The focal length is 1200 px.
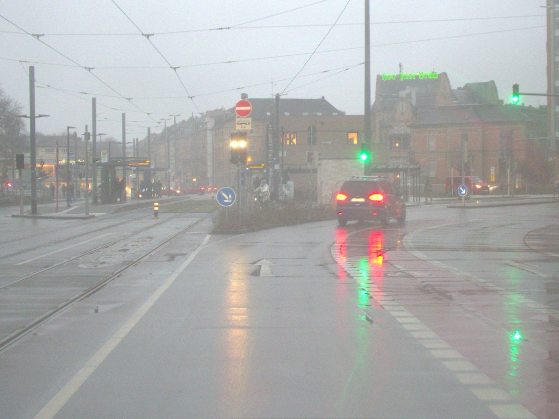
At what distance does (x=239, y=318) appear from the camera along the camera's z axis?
1457 inches

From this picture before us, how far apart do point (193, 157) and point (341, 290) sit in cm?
613

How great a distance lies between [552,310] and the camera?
14560mm

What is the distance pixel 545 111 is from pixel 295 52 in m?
18.8

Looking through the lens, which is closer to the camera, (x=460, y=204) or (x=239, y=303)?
(x=239, y=303)

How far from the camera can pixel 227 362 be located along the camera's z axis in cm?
3681

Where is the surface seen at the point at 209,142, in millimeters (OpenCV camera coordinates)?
(-2187, -2075, 37192)

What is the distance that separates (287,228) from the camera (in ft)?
122

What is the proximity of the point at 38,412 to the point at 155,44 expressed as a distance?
111 feet

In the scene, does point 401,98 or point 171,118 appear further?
point 401,98

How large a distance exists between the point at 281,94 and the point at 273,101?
0.39m

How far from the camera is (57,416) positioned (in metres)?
7.94

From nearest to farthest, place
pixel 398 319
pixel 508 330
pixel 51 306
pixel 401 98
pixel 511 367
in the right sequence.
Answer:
1. pixel 511 367
2. pixel 508 330
3. pixel 398 319
4. pixel 51 306
5. pixel 401 98

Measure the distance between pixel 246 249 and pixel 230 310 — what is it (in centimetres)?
195

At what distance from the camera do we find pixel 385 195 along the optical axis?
42.9 meters

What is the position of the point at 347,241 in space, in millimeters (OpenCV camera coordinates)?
(2468, 1135, 43155)

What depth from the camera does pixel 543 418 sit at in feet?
26.1

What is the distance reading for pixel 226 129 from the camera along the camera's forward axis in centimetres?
3702

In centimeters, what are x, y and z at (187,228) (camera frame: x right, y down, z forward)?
(-283, 60, 3704)

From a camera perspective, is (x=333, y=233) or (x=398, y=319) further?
(x=333, y=233)

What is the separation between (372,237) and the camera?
37105 millimetres

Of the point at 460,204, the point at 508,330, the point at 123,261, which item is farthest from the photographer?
the point at 460,204

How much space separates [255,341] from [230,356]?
473 centimetres
